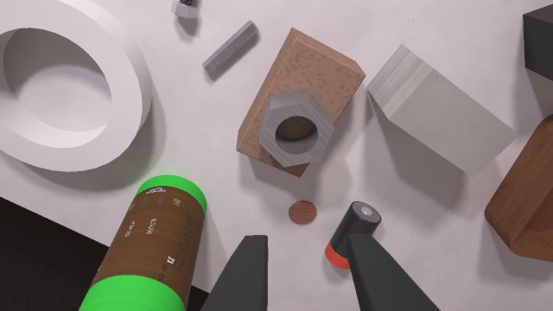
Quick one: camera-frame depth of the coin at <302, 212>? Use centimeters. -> About 31.3 cm.
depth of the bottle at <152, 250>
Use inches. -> Roughly 8.8 in from the viewpoint.
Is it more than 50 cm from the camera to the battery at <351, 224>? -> No.
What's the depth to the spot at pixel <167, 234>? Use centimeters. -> I'd estimate 24.0 cm.
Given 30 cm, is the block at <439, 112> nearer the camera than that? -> Yes.
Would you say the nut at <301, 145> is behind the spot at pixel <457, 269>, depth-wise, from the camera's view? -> No.
